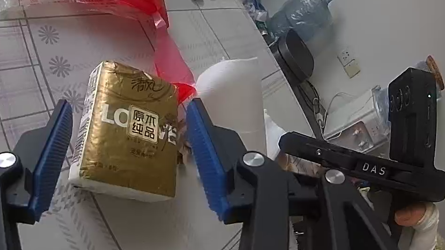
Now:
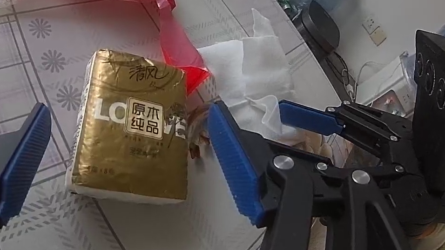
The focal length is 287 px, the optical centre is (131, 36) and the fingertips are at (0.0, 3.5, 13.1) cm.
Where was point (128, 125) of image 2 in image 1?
[130, 129]
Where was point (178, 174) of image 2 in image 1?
[170, 174]
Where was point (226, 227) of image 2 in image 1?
[203, 225]
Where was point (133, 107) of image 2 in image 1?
[134, 114]
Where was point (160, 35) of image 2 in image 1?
[154, 52]
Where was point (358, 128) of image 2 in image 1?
[328, 152]
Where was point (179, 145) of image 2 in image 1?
[171, 150]
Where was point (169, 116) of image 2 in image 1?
[163, 124]
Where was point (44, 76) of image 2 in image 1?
[52, 79]
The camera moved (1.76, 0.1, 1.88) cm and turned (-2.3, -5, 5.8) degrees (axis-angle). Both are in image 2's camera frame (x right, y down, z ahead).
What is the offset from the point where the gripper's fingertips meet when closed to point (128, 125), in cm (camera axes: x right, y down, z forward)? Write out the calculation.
Match in image 1: (130, 129)
Lens distortion: small
With the camera's turn undone = (130, 129) rotated by (2.3, 5, -5.8) degrees = (164, 115)
Parallax in x = 164 − 128 = 36 px
Pixels from centre = 164 − 131 = 33 px
Depth = (focal length × move right − pixels from centre × move ahead) ÷ parallax = (287 × 1.76 − 33 × 1.88) ÷ 36 = (505.12 − 62.04) ÷ 36 = 443.08 ÷ 36 = 12.3 cm
Right of the camera ≈ -0.1 cm
Down from the camera ≈ 4.0 cm
From the fingertips = (right, down, depth) − fingertips = (-0.1, 4.0, 12.3) − (0.0, 3.5, 13.1) = (-0.1, 0.5, -0.8) cm
Is that point where the fingertips would close? yes
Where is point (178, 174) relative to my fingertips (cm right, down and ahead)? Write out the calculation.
Match in image 1: (170, 174)
Lens distortion: noticeable, but triangulation still works here
With the camera's turn undone = (170, 174) rotated by (2.3, 5, -5.8) degrees = (208, 157)
Parallax in x = 208 − 178 = 30 px
Pixels from centre = 208 − 131 = 77 px
Depth = (focal length × move right − pixels from centre × move ahead) ÷ parallax = (287 × 1.76 − 77 × 1.88) ÷ 30 = (505.12 − 144.76) ÷ 30 = 360.36 ÷ 30 = 12.0 cm
Right of the camera ≈ 2.2 cm
Down from the camera ≈ 6.4 cm
From the fingertips = (right, down, depth) − fingertips = (2.2, 6.4, 12.0) − (0.0, 3.5, 13.1) = (2.2, 2.9, -1.1) cm
Is that point where the fingertips would close? no
